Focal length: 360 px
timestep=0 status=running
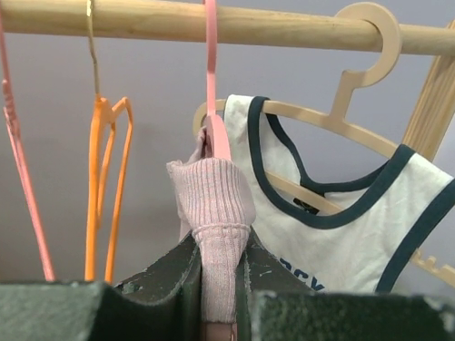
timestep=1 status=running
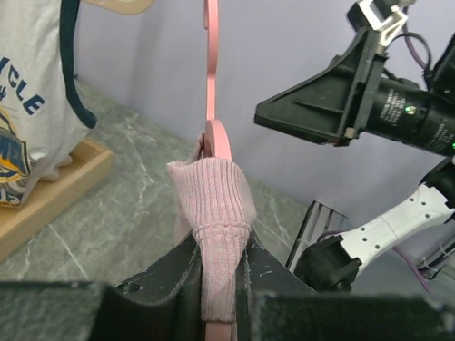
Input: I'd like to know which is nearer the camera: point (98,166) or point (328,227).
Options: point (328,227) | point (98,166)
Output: point (98,166)
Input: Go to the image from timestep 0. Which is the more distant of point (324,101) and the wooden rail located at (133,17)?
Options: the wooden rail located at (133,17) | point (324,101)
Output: point (324,101)
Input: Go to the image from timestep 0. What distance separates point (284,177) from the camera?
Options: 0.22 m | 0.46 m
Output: 0.46 m
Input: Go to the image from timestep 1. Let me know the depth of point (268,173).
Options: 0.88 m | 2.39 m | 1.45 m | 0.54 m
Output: 0.88 m
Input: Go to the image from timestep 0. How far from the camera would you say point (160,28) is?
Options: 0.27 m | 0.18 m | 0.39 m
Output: 0.27 m
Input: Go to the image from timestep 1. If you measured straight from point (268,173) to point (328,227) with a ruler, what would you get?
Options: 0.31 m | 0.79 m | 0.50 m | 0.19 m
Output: 0.19 m
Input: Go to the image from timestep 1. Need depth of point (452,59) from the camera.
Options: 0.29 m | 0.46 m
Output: 0.29 m
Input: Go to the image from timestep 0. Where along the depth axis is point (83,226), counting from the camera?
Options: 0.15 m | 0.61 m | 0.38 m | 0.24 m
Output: 0.61 m
